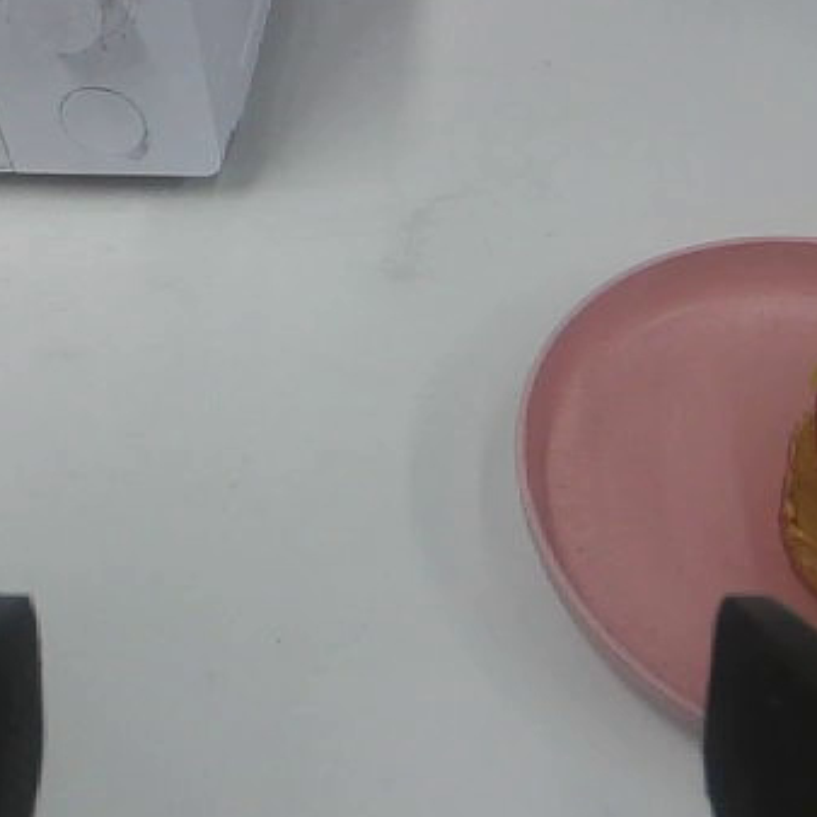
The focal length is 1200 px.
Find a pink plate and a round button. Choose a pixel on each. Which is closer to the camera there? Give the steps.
Pink plate: at (670, 392), depth ≈ 43.7 cm
Round button: at (100, 119), depth ≈ 50.7 cm
Comparison: 43.7 < 50.7
Answer: pink plate
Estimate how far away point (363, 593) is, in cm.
39.9
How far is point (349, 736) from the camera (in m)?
0.366
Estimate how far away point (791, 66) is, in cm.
58.7
